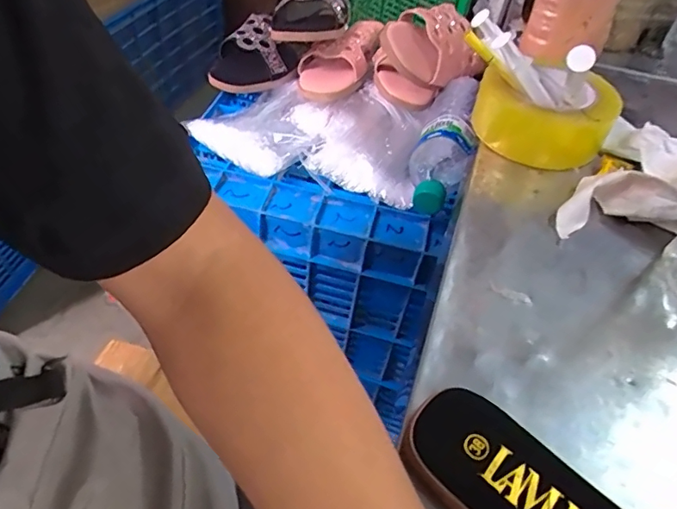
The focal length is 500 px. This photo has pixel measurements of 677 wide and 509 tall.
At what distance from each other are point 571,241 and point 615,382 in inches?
4.62

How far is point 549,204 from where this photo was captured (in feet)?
1.366

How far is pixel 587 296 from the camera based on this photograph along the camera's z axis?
1.159 feet

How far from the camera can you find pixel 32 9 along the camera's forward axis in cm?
15.8

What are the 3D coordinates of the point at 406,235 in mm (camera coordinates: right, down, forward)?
(72, -21, 530)

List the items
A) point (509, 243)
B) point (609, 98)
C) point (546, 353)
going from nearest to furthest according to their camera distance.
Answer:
point (546, 353) < point (509, 243) < point (609, 98)

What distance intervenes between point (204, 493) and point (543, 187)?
1.168 feet

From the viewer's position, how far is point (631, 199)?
15.75 inches

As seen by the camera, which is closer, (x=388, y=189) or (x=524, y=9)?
(x=388, y=189)

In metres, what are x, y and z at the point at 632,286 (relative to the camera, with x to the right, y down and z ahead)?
(0.212, 0.023, 0.359)

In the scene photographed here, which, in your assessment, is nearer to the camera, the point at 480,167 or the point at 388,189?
the point at 480,167

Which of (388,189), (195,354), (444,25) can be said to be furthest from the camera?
(444,25)

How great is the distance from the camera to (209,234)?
0.220 m

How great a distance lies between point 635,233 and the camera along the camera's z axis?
1.309 feet

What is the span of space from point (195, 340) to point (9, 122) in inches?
4.15

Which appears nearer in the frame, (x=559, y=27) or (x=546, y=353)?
(x=546, y=353)

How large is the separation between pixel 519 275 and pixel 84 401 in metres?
0.310

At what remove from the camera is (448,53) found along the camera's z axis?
0.624 m

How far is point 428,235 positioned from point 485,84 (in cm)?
15.8

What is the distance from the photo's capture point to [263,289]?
0.737ft

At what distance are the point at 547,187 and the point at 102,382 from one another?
39.1cm

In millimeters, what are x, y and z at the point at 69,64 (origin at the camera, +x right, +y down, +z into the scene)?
(-92, -65, 170)

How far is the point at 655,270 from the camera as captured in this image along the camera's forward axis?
0.362 meters
